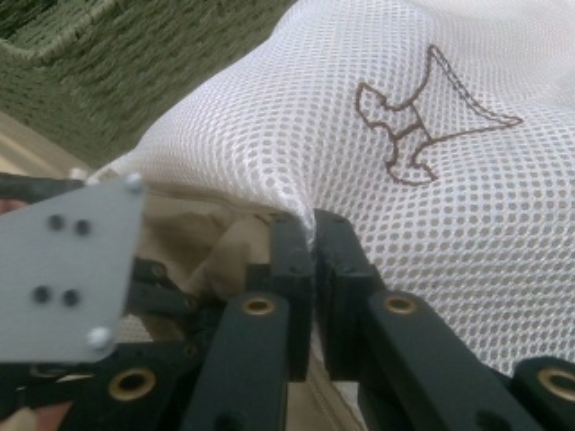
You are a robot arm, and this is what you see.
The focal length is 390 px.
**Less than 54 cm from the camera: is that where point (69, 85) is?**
Yes

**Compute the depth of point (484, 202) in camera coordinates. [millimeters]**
About 143 mm from the camera.

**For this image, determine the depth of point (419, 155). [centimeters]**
Somewhere near 16.3 cm.

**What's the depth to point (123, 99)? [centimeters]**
I'd estimate 25.9 cm.

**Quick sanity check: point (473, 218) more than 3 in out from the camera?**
Yes

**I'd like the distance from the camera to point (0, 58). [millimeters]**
I'd estimate 226 mm.

